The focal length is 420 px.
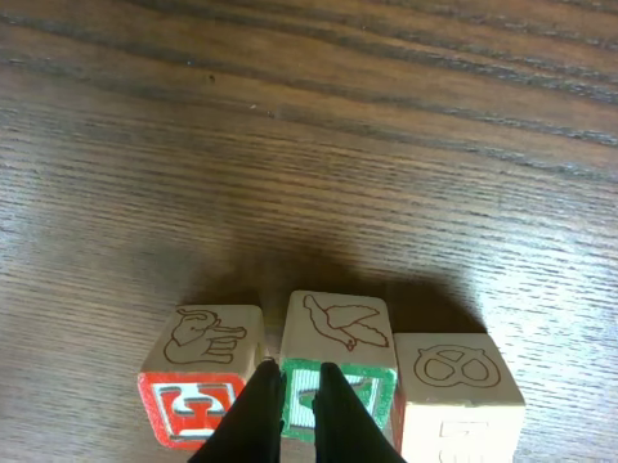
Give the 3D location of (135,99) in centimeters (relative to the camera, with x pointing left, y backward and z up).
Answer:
(4.6, -10.8, 3.5)

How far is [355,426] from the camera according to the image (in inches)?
2.53

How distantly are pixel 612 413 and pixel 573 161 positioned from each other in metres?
0.096

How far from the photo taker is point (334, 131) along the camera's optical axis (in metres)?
0.109

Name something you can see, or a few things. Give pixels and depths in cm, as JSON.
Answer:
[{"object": "green block", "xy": [336, 337], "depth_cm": 11.1}]

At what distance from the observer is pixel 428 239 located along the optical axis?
0.121 m

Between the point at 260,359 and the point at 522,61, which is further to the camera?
the point at 260,359

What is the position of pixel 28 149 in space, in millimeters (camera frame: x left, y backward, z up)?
(80, -115, 23)

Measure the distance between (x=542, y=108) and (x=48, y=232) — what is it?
0.144 meters

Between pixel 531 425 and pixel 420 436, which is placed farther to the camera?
pixel 531 425

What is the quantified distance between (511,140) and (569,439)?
116mm

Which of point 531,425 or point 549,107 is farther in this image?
point 531,425

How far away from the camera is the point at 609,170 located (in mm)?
110

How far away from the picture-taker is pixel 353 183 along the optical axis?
115mm

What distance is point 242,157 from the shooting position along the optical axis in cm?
11.3

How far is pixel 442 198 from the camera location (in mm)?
116

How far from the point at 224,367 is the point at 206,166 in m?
0.054

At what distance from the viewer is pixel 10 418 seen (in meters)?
0.165
